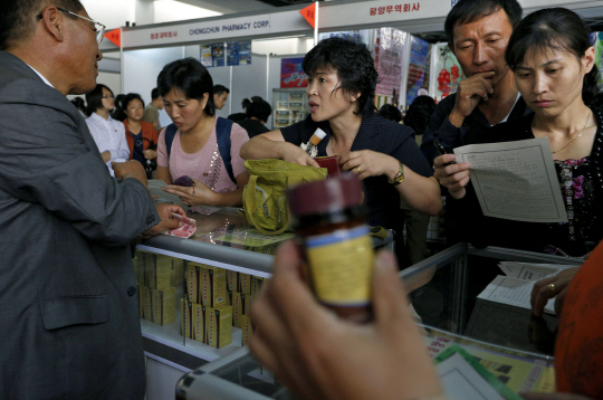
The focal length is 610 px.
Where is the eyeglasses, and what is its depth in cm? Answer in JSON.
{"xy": [96, 25], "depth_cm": 130.8}
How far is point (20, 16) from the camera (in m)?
1.163
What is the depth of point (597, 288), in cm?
74.9
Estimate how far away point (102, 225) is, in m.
1.122
